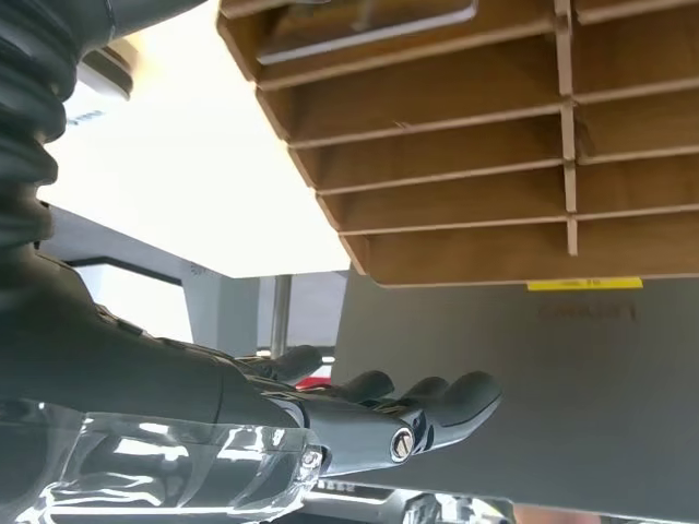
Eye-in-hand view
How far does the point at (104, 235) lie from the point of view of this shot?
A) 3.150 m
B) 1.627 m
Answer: A)
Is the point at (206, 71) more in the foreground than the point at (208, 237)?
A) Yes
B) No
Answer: A)
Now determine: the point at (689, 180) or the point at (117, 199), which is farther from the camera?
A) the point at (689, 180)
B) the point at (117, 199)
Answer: B)
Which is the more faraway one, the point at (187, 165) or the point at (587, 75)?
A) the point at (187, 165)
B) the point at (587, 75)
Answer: A)
